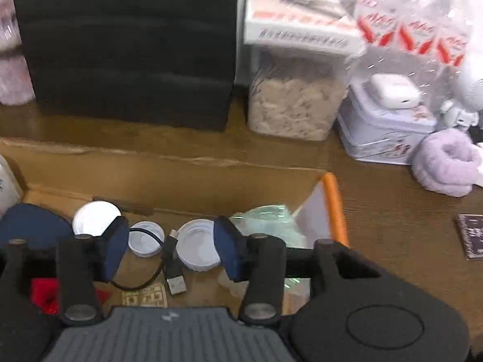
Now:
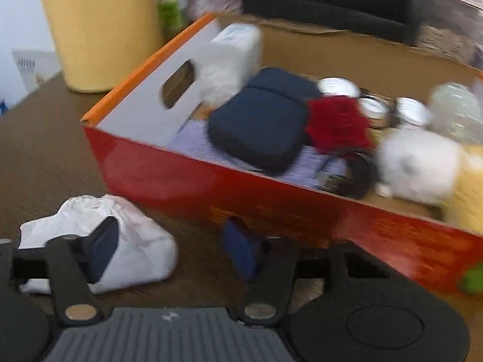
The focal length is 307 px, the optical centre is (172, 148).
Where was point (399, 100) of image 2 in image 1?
[186, 227]
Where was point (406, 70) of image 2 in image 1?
[195, 186]
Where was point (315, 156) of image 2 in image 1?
hidden
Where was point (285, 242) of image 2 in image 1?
on the gripper
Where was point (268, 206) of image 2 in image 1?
out of view
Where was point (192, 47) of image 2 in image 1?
out of view
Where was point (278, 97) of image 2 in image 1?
out of view
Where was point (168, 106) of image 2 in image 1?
out of view
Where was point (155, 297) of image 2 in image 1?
out of view
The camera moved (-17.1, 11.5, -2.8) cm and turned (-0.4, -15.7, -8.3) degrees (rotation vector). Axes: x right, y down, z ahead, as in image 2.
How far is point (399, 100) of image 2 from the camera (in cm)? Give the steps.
Match in image 1: (186, 227)
Lens distortion: too large to triangulate
Depth by eye: about 24.9 cm
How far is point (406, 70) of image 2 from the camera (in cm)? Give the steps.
Match in image 1: (195, 186)
Lens distortion: too large to triangulate
Depth by eye: about 24.5 cm
